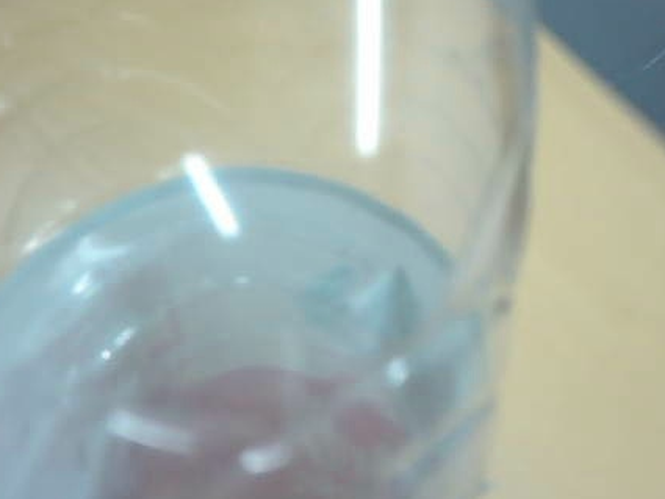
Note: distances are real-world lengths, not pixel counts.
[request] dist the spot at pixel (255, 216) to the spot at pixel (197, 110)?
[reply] Around 0.056m, point to point.
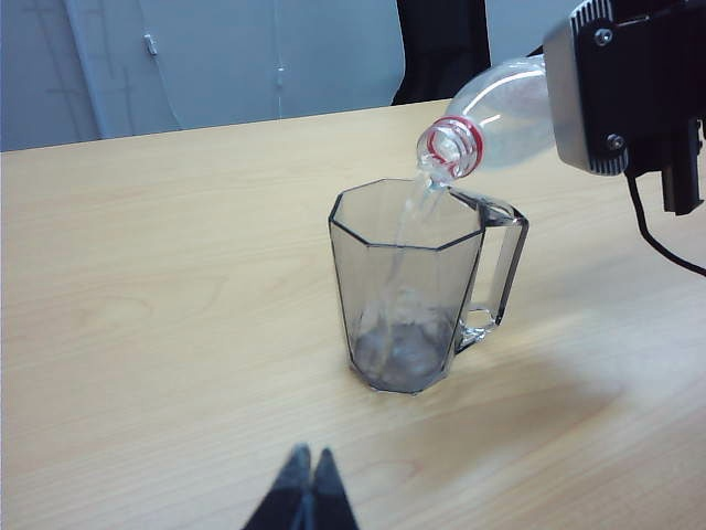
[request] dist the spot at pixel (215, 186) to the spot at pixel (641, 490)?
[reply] Around 0.447m, point to point.
